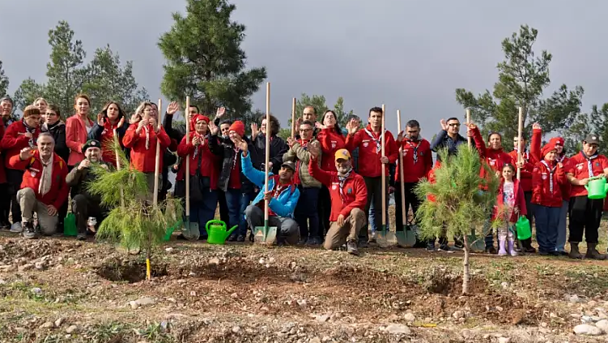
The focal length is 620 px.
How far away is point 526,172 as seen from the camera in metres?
10.7

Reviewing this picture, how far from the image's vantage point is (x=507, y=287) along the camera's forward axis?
7.95 meters

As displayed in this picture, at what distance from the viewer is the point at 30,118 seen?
371 inches

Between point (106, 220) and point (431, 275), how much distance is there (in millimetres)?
4172

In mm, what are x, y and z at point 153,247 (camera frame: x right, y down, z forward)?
(-1916, 966, 7801)

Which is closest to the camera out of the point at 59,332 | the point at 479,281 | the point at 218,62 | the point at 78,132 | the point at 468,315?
the point at 59,332

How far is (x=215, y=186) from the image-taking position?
32.5ft

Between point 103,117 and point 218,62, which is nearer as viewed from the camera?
point 103,117

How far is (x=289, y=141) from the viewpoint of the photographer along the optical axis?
9.89 metres

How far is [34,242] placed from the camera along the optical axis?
8399 millimetres

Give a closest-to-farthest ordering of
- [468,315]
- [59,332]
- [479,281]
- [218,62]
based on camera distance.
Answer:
1. [59,332]
2. [468,315]
3. [479,281]
4. [218,62]

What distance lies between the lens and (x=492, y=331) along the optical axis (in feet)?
20.6

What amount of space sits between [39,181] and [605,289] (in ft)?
26.0

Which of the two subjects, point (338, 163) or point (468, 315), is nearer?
point (468, 315)

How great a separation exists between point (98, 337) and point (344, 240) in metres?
4.29

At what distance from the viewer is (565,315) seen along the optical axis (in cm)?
700

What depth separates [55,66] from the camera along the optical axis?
2861 centimetres

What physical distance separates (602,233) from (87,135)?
1697cm

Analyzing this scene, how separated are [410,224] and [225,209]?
3114 millimetres

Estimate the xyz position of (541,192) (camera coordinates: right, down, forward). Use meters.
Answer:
(3.95, 0.34, 10.57)

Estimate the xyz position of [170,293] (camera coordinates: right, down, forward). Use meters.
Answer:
(-1.53, 1.40, 7.05)

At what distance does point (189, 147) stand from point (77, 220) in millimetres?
1998

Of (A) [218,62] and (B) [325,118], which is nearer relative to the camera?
(B) [325,118]
